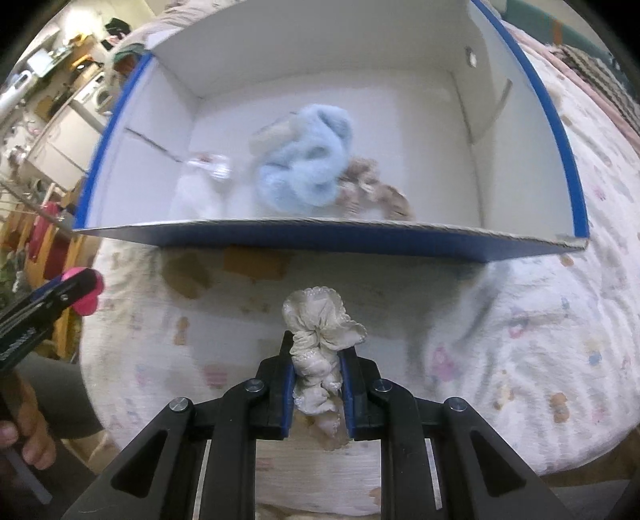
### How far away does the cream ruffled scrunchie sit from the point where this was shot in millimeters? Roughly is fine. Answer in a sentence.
Looking through the camera, the cream ruffled scrunchie is about 106 mm away.

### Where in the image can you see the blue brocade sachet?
I can't find the blue brocade sachet in this picture.

